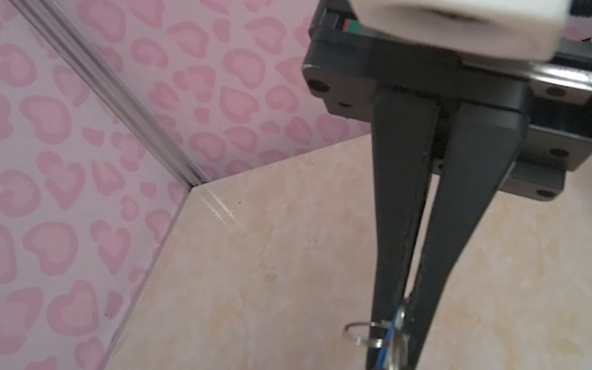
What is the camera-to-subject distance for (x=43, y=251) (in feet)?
2.18

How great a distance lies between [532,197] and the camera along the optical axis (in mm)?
151

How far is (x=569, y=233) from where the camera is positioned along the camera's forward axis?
393 mm

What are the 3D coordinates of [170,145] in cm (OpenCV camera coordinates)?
(-22.8, -7.5, 86.1)

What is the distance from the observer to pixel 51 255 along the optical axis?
671 mm

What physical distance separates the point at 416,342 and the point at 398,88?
70 mm

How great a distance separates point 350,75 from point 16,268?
0.64 metres

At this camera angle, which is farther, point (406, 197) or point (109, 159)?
point (109, 159)

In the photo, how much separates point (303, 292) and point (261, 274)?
0.08m

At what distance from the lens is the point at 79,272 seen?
0.70 metres

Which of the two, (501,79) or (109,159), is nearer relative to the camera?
(501,79)

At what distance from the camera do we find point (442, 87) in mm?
113

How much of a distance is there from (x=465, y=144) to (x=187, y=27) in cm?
67.1

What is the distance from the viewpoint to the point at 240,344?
0.55 metres

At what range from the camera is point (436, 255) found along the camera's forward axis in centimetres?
11.4

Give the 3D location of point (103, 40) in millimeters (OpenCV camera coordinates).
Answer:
(-303, -225, 748)

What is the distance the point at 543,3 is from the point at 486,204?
0.07 m

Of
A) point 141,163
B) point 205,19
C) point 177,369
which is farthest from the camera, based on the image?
point 141,163

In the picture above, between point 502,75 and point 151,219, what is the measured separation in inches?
30.63

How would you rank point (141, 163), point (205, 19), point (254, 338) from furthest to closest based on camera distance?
point (141, 163), point (205, 19), point (254, 338)

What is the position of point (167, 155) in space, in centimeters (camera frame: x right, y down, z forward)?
(-23.1, -5.6, 85.6)

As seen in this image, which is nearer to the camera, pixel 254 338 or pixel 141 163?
pixel 254 338

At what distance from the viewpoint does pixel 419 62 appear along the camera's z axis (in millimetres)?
117
